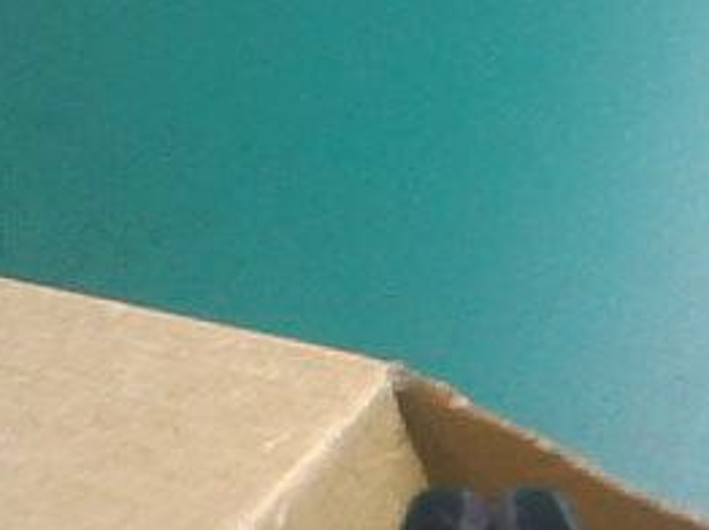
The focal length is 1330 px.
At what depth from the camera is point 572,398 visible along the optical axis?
1.562ft

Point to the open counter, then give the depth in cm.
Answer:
[556,28], 56.2 cm

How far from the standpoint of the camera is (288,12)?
23.82 inches

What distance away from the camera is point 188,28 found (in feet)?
2.021

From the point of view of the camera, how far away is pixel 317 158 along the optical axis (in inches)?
22.05

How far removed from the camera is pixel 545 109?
542mm

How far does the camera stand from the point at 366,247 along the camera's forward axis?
53.1cm

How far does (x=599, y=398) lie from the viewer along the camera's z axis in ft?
1.553

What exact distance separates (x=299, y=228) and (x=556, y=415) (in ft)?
0.446

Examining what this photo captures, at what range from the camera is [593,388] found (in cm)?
47.6

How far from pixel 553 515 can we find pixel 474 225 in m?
0.414

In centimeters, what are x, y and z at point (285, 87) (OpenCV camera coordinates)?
(-3.0, -7.7, 58.3)

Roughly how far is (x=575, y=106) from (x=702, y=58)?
0.056 meters

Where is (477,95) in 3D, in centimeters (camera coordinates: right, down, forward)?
(5.1, -7.1, 55.5)

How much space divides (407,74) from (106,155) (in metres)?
0.135
